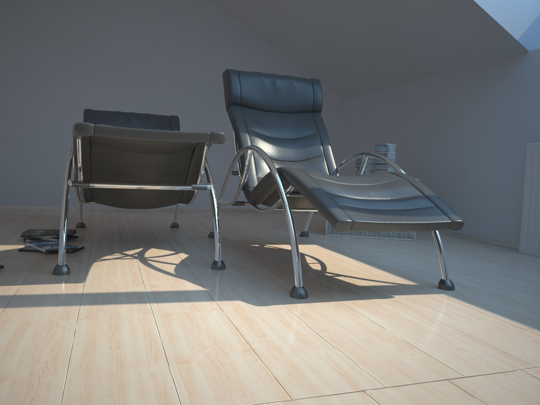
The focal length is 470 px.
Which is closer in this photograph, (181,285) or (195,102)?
(181,285)

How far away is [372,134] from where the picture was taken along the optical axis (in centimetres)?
558

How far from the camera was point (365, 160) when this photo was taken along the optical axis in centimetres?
295

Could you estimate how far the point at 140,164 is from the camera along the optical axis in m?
2.61

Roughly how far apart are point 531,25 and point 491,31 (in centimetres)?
29

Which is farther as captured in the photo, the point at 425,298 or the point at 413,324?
the point at 425,298

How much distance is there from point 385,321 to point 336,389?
1.98ft

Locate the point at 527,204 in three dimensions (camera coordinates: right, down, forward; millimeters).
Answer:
(1855, 13, 3367)

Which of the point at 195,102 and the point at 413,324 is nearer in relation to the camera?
the point at 413,324

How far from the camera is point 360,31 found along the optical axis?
4457 mm

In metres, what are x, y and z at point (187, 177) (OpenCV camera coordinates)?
(-0.50, -0.15, 2.86)

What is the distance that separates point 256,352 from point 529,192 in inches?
110

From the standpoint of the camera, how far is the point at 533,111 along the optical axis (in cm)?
347

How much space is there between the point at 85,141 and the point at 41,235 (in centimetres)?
105

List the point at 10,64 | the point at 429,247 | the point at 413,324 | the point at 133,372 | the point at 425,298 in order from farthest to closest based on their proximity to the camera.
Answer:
the point at 10,64 > the point at 429,247 > the point at 425,298 > the point at 413,324 > the point at 133,372

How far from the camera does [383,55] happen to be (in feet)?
15.3

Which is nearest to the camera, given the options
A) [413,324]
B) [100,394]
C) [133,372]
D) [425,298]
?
[100,394]

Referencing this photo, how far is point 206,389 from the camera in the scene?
3.67ft

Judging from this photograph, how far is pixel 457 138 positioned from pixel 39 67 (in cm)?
434

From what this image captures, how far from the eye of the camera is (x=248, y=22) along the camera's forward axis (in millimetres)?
5527

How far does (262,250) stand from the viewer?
10.2 feet

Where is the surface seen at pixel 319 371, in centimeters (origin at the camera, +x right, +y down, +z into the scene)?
(13, 45, 124)

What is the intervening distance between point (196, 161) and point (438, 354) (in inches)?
69.5
